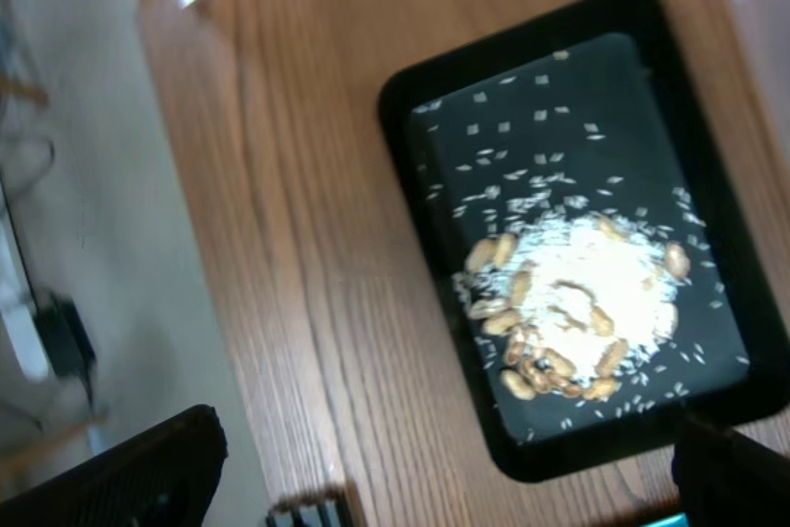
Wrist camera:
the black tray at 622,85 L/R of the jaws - Right.
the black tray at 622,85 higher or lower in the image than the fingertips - Higher.
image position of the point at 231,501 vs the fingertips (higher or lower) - Lower.
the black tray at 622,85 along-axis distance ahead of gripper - 269 millimetres.
